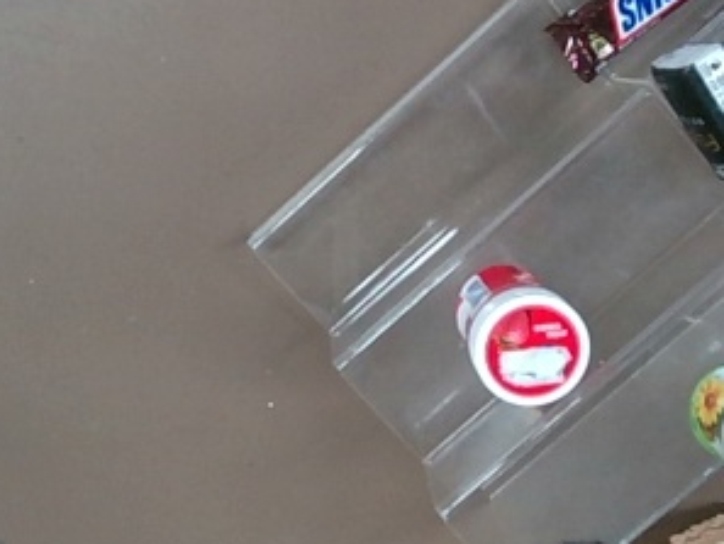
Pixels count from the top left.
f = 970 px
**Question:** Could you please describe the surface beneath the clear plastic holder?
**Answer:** A plain, brownish-grey flat surface.

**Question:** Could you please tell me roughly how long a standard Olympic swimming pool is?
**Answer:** A standard Olympic swimming pool is 50 metres long.

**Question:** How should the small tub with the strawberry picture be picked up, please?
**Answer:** Grip its sides gently, without squeezing hard.

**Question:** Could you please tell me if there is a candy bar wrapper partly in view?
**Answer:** Yes, at the top right.

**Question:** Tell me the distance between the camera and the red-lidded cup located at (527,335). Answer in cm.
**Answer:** 40.9

